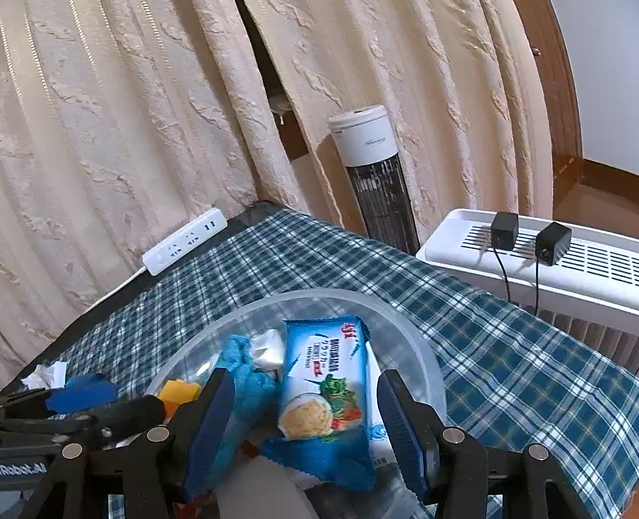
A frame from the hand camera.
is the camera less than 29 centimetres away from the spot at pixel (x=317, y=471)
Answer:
yes
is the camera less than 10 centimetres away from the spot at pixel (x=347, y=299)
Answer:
no
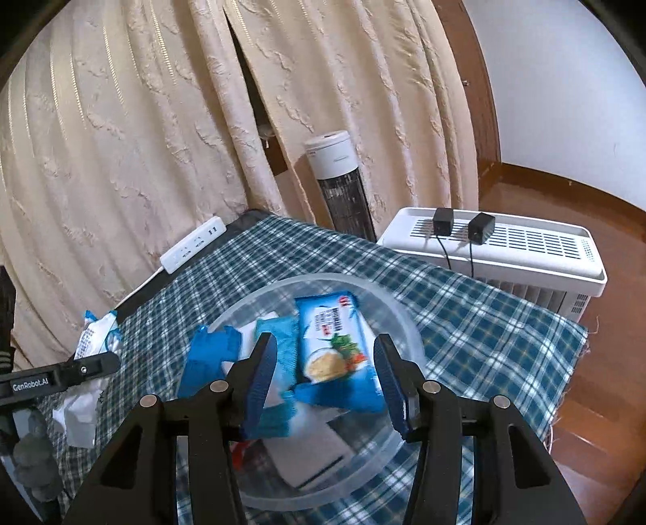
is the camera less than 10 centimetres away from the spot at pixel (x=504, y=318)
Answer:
no
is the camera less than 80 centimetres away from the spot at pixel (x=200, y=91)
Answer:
yes
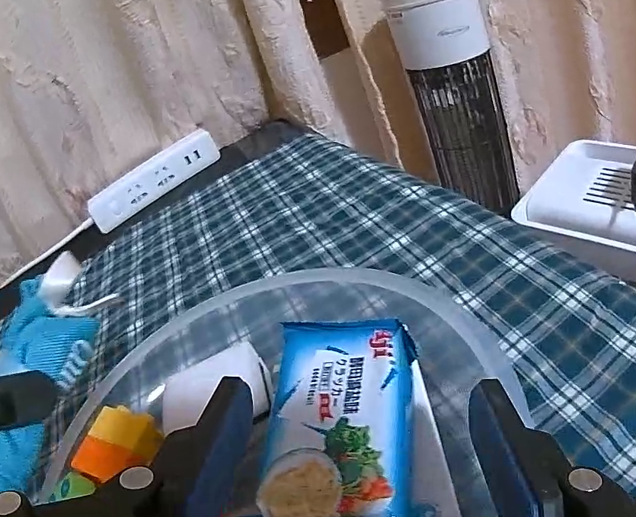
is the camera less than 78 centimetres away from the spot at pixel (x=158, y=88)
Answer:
yes
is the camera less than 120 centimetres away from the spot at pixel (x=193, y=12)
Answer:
yes
